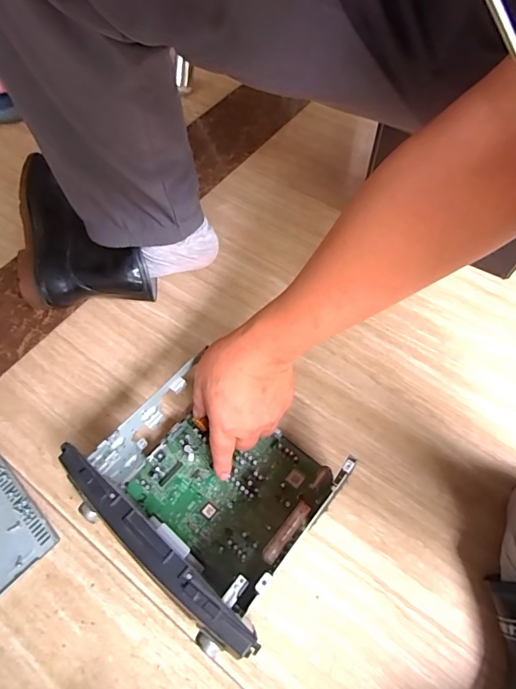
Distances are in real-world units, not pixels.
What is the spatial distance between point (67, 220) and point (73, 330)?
149mm

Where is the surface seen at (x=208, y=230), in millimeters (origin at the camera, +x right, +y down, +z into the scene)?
(-67, -154, 560)

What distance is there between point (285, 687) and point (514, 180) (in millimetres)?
430

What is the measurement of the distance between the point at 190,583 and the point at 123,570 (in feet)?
0.51

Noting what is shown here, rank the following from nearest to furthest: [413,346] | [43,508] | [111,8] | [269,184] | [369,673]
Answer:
1. [111,8]
2. [369,673]
3. [43,508]
4. [413,346]
5. [269,184]

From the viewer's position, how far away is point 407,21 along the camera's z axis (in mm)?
293

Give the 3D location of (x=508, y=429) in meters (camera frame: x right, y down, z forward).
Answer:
(0.297, 0.100, 0.491)

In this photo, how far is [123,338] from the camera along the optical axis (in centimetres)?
54.9

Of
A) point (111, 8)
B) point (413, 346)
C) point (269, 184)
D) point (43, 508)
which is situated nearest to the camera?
point (111, 8)

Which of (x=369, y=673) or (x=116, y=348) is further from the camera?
(x=116, y=348)

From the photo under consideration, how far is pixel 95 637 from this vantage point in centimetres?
38.5

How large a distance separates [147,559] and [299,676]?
0.615 feet

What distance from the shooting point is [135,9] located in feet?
0.88

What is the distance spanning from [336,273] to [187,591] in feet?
0.82

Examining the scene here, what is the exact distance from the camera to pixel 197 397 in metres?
0.40

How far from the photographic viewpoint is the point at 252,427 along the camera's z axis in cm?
37.6

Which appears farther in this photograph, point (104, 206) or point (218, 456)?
point (104, 206)

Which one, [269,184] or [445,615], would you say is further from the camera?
[269,184]

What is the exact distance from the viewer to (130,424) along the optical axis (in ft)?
1.27

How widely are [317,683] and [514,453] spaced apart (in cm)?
30.7

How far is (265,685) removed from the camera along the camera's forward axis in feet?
1.20

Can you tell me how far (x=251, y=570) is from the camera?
39.0cm

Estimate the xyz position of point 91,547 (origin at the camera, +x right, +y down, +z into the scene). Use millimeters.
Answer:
(-170, 208, 424)
